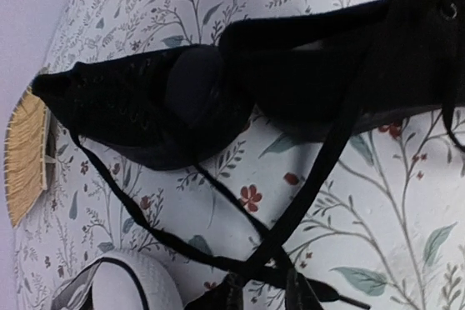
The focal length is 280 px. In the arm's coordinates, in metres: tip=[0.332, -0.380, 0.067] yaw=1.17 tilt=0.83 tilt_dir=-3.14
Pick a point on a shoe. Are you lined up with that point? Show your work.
Shoe: at (98, 99)
Going straight down, the gripper lands at: (309, 263)
Error right in the image ≈ -0.149 m
Error up in the image ≈ 0.111 m
Image right, in the arm's axes = (cos(yaw), sin(yaw)) = (cos(1.17), sin(1.17)) = (0.390, 0.921)
Image up, in the arm's axes = (-sin(yaw), cos(yaw)) = (-0.921, 0.390)
Move = error right · image right + error up · image up = -0.149 · (0.390, 0.921) + 0.111 · (-0.921, 0.390) = (-0.160, -0.094) m
Target = tip + move = (0.332, -0.380) + (-0.160, -0.094) = (0.172, -0.474) m
Length of the move = √((-0.160)² + (-0.094)²) = 0.186 m
Lined up (within 0.02 m)? 0.186 ≥ 0.02, so no
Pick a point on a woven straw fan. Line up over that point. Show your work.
Woven straw fan: at (25, 147)
Going straight down, the gripper lands at: (309, 263)
Error right in the image ≈ -0.424 m
Error up in the image ≈ 0.111 m
Image right, in the arm's axes = (cos(yaw), sin(yaw)) = (cos(1.17), sin(1.17)) = (0.390, 0.921)
Image up, in the arm's axes = (-sin(yaw), cos(yaw)) = (-0.921, 0.390)
Move = error right · image right + error up · image up = -0.424 · (0.390, 0.921) + 0.111 · (-0.921, 0.390) = (-0.268, -0.347) m
Target = tip + move = (0.332, -0.380) + (-0.268, -0.347) = (0.064, -0.727) m
Length of the move = √((-0.268)² + (-0.347)²) = 0.438 m
Lined up to begin with (within 0.02 m)? 0.438 ≥ 0.02, so no
